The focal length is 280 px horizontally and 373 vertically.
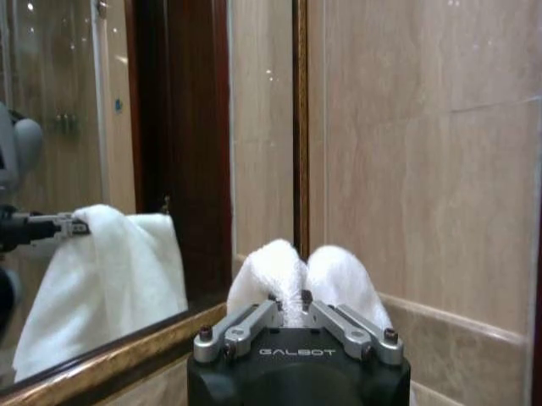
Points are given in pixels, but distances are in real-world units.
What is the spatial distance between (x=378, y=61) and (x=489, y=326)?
430mm

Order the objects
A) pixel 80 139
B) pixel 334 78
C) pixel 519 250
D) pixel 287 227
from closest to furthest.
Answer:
1. pixel 519 250
2. pixel 80 139
3. pixel 334 78
4. pixel 287 227

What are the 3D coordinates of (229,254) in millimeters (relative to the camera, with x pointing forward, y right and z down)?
(942, -149, 121)

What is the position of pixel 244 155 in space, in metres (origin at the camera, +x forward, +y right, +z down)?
(0.878, -0.094, -0.122)

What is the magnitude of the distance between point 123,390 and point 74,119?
419 mm

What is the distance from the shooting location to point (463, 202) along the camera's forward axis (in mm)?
496

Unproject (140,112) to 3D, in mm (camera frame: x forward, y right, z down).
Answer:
(1256, -607, -320)

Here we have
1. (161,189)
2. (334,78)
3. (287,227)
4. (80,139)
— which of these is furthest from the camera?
(161,189)

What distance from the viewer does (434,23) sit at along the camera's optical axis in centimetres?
51.6

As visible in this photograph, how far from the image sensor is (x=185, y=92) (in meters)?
1.18

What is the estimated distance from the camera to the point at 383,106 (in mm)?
585

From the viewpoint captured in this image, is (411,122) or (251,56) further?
(251,56)

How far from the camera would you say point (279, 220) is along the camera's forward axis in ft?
2.62

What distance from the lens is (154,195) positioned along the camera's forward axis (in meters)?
1.40

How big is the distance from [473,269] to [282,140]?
1.613 feet

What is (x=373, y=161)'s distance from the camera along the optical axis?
60.5cm

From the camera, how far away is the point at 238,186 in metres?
0.90

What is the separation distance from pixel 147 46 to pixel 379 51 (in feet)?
3.50

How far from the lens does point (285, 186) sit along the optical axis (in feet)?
2.55

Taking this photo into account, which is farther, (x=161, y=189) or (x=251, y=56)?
(x=161, y=189)

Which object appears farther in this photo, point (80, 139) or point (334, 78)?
point (334, 78)

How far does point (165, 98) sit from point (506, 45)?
1.15 meters

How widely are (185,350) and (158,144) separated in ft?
3.46
